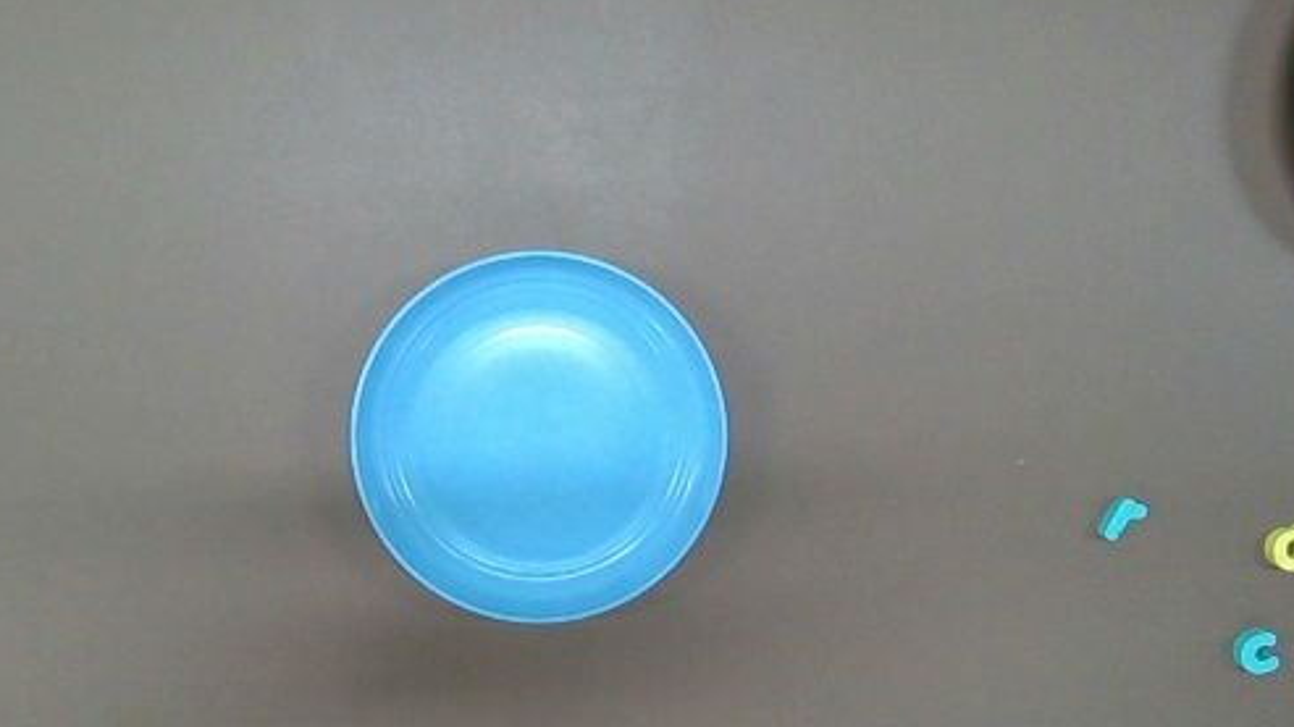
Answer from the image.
What's the actual width across the blue plate?
A. 196 mm
B. 42 mm
C. 91 mm
A. 196 mm
Give me the depth of the blue plate.
A. 285 mm
B. 553 mm
B. 553 mm
